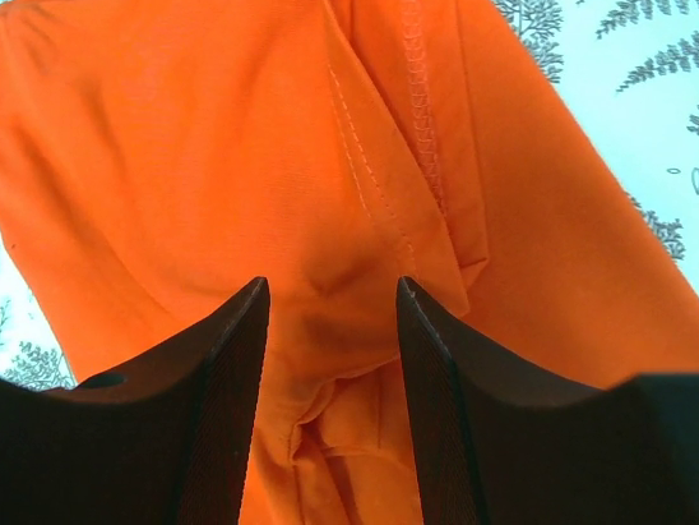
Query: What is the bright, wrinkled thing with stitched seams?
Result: It is a piece of orange fabric, possibly a garment.
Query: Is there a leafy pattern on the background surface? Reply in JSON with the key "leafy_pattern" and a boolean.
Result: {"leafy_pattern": true}
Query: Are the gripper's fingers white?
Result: No, the gripper's fingers are black.
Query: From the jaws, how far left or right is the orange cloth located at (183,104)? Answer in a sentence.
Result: Centering the tool tip on the orange cloth located at (183,104) calls for a sideways translation of 5.7 centimetres left.
